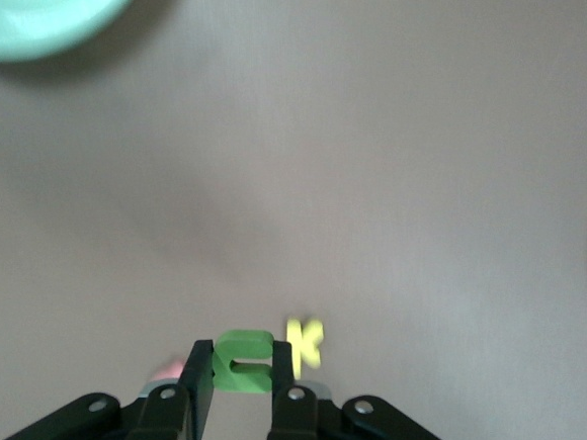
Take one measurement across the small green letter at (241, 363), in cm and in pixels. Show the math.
Real span ≈ 2.4 cm
Endpoints: (240, 392), (244, 330)
Apparent span = sqrt((244 - 240)^2 + (392 - 330)^2) = 62 px
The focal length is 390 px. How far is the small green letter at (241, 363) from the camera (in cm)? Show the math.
Depth = focal length * real span / apparent span = 390 * 2.4 / 62 = 15.1 cm
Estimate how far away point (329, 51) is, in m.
0.229
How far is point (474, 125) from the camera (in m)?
0.226
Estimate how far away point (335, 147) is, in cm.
23.4
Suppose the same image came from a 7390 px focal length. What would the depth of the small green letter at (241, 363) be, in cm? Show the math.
Depth = focal length * real span / apparent span = 7390 * 2.4 / 62 = 286.1 cm
